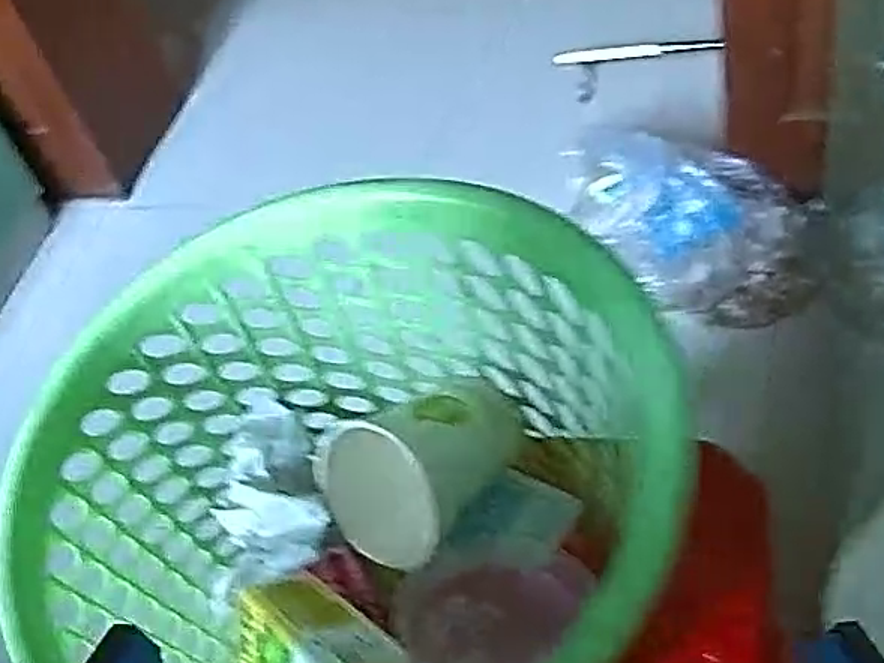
Getting the green perforated basket near (117,419) to the white paper cup near (390,485) means moving it which way on screen, right or left?
1. left
2. right
2. right
If the crumpled plastic bag near (689,233) were slid to the green perforated basket near (117,419), which way would it move in the image, down or up?
1. down
2. up
1. down
Find the white paper cup near (390,485) in the image. Is the crumpled plastic bag near (689,233) to the right or left of it?
1. right
2. left
1. right
Considering only the image's vertical axis, to reach the crumpled plastic bag near (689,233), which way does the white paper cup near (390,485) need to move?
1. down
2. up
2. up
